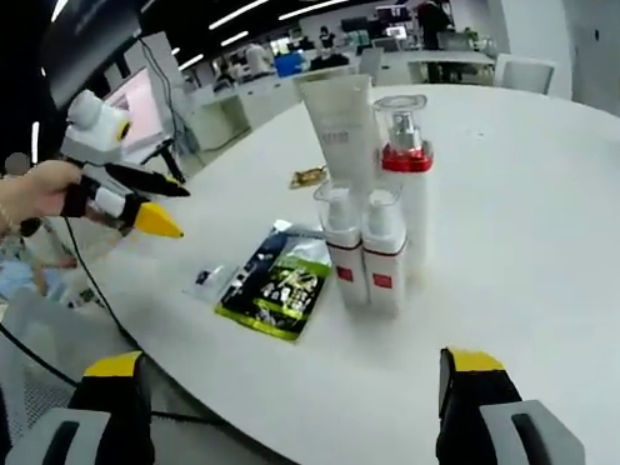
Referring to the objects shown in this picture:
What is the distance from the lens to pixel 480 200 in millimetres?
303

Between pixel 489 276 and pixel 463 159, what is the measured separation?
0.256 m

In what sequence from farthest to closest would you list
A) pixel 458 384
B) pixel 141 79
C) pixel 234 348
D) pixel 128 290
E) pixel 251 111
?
pixel 251 111
pixel 141 79
pixel 128 290
pixel 234 348
pixel 458 384

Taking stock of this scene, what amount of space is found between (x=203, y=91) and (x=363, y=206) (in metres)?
3.917

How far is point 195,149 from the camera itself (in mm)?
3567

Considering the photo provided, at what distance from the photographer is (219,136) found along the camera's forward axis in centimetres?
351.1

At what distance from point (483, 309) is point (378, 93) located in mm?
931

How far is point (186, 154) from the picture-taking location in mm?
3586

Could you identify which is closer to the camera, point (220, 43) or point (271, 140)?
point (271, 140)

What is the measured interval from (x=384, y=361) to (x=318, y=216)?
0.226 m

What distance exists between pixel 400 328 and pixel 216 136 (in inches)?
151.49

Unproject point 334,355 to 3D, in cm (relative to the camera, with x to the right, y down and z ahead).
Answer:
(2.2, 10.5, 20.9)

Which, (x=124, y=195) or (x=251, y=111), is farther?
(x=251, y=111)

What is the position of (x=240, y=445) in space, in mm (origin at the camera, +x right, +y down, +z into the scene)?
(-60, 194, 177)

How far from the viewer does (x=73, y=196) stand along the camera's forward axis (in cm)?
21.3

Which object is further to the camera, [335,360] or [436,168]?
[436,168]

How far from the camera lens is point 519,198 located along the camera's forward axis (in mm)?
282

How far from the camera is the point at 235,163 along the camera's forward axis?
0.669 meters

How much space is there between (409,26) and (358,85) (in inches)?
197.86

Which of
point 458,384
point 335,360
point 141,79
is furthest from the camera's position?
point 141,79

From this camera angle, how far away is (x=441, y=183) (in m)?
0.354

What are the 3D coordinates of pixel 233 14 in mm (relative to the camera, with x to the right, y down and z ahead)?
(-1397, -4275, 3695)

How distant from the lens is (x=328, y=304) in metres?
0.254
